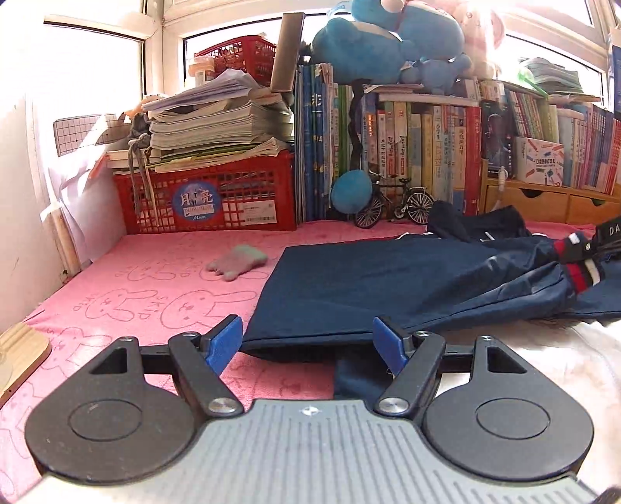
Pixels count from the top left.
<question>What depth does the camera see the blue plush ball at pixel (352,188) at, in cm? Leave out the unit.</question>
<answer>45.9</answer>
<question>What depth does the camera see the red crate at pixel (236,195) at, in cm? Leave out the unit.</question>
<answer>48.5</answer>
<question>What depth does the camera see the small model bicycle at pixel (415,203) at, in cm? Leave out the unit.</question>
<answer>49.9</answer>
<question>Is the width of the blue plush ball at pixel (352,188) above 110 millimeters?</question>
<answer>no</answer>
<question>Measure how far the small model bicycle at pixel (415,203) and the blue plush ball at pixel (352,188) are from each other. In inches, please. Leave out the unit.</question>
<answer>5.1</answer>
